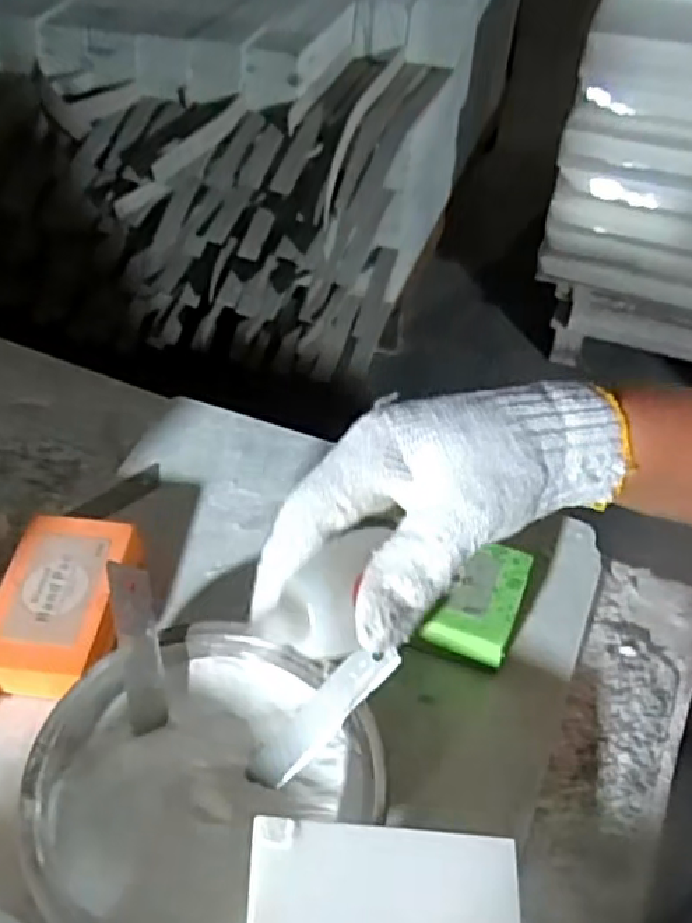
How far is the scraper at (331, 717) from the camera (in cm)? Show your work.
Endpoints: (253, 781), (391, 651)
Actual span: about 8.6 cm
Span in the image = sqrt((391 - 253)^2 + (781 - 651)^2) = 190 px
Focal length: about 830 px
Depth = focal length * actual span / span in the image = 830 * 8.6 / 190 = 37.6 cm
